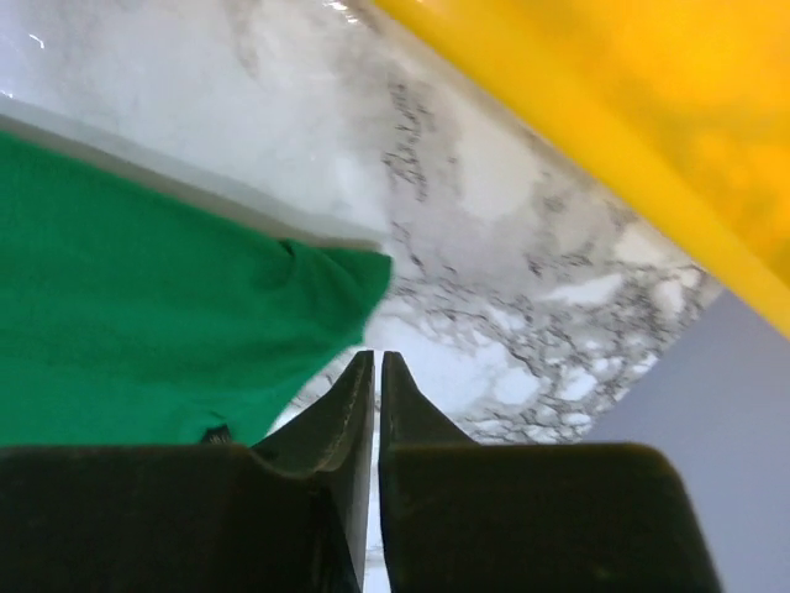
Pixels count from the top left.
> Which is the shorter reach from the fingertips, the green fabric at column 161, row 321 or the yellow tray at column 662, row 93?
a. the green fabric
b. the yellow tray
a
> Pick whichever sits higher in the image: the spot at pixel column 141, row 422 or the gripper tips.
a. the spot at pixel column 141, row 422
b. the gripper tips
b
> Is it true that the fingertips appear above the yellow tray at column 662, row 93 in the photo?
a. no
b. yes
a
